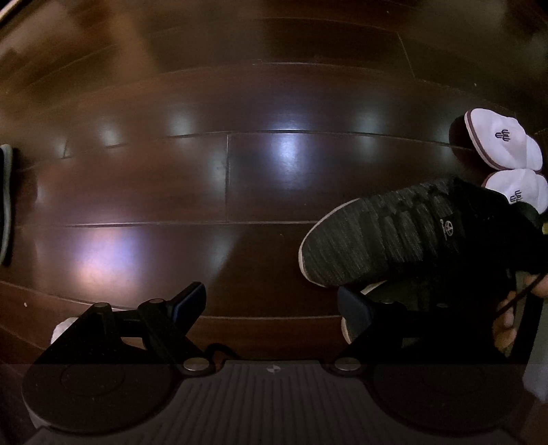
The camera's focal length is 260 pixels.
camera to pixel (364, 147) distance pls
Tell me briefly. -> Pixel (364, 147) sits about 298 millimetres away.
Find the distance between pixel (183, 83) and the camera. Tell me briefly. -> I'd say 297 millimetres.
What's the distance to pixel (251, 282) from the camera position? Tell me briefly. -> 286 millimetres.
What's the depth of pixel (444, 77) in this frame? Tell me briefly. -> Around 317 millimetres.
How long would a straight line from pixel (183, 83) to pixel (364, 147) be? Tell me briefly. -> roughly 261 millimetres
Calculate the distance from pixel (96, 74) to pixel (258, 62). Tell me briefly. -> About 297 millimetres.
